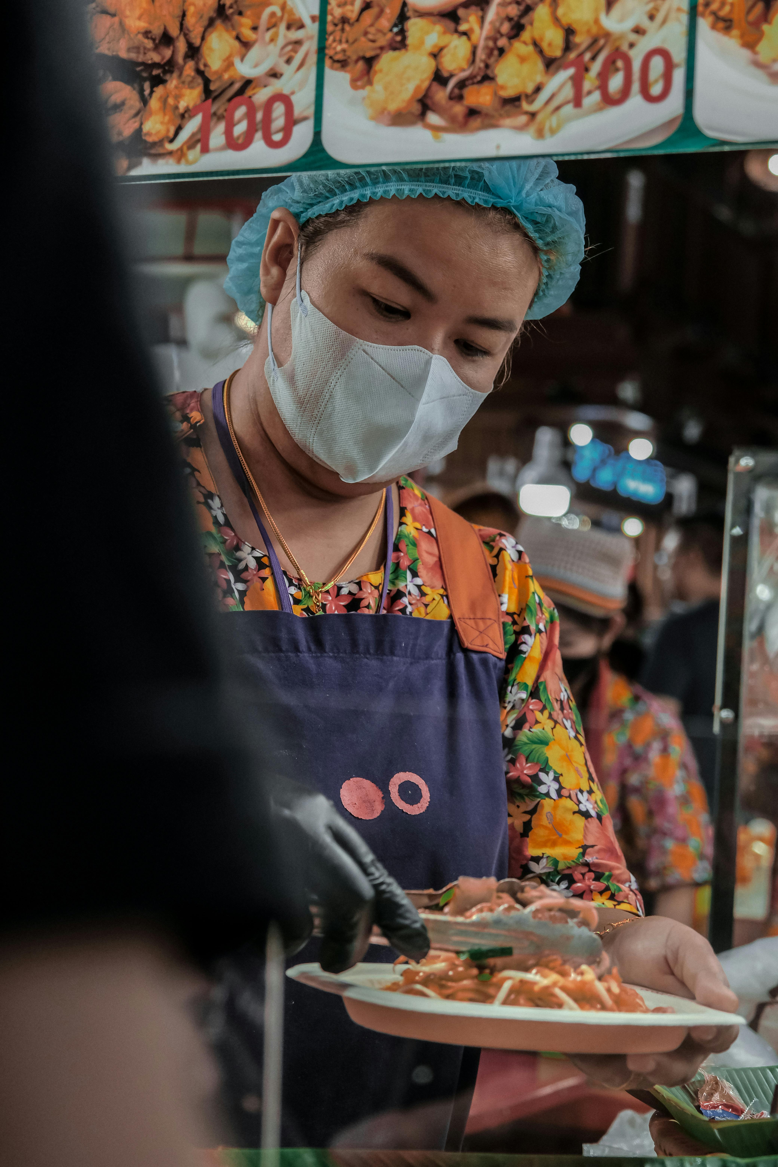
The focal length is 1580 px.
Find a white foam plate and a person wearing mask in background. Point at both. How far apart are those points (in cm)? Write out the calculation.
White foam plate: at (511, 1017), depth ≈ 92.5 cm
Person wearing mask in background: at (402, 579), depth ≈ 116.9 cm
Difference in the image plane ≈ 26.4 cm
Depth difference = 116.9 - 92.5 = 24.4 cm
Total distance = sqrt(difference in the image plane^2 + depth difference^2) = sqrt(26.4^2 + 24.4^2) = 35.9 cm
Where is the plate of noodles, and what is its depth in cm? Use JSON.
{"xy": [511, 979], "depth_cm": 94.0}
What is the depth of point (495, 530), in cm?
128.7
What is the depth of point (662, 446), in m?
1.701
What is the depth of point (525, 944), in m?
0.961
